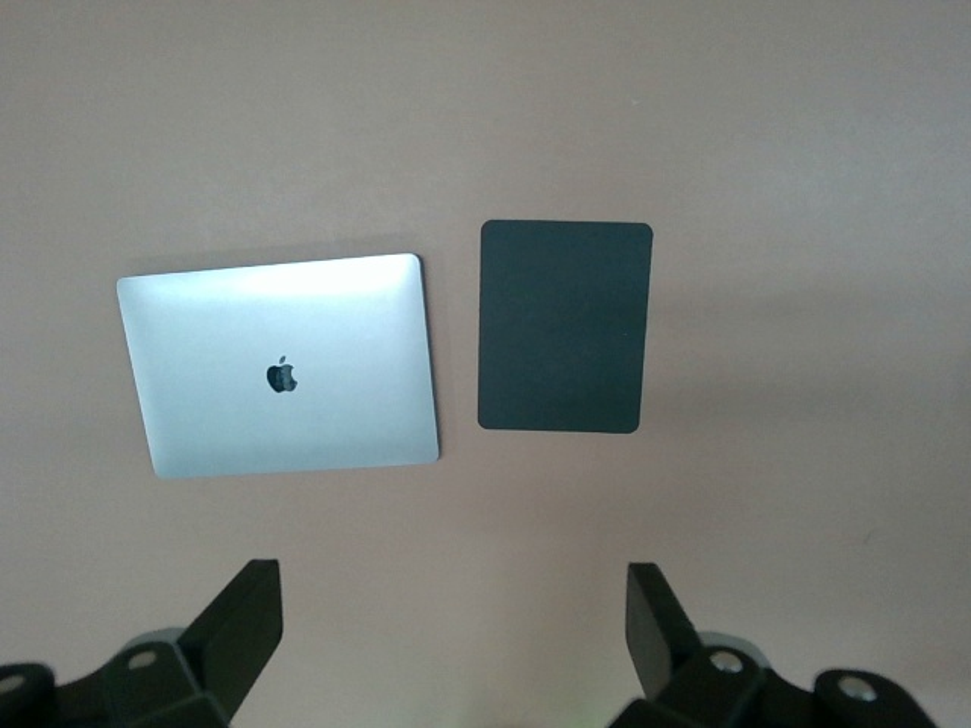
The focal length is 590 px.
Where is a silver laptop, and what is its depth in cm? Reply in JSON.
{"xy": [284, 367], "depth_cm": 59.0}
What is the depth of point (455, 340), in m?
0.59
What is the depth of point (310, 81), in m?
0.54
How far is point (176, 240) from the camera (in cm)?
57.6
